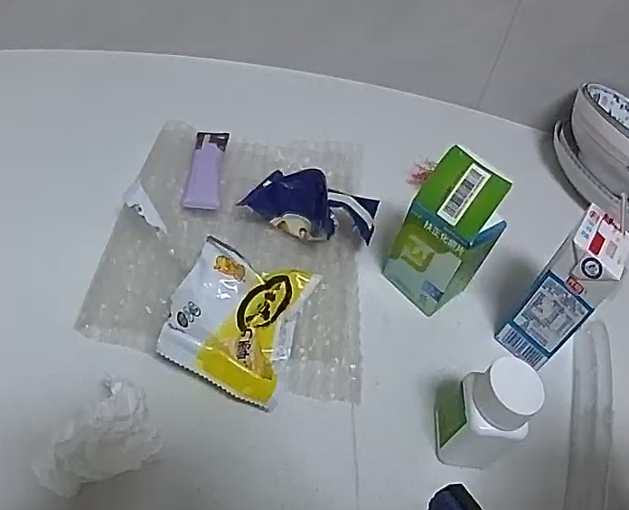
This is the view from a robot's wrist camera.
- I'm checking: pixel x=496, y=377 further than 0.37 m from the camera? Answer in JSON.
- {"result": false}
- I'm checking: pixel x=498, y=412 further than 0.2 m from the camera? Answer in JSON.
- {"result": true}
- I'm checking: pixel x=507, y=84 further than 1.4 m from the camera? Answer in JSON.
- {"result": false}
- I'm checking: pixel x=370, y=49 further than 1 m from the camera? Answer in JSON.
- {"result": false}
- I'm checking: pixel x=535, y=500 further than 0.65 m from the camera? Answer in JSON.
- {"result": false}
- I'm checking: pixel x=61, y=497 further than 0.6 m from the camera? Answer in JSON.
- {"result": false}
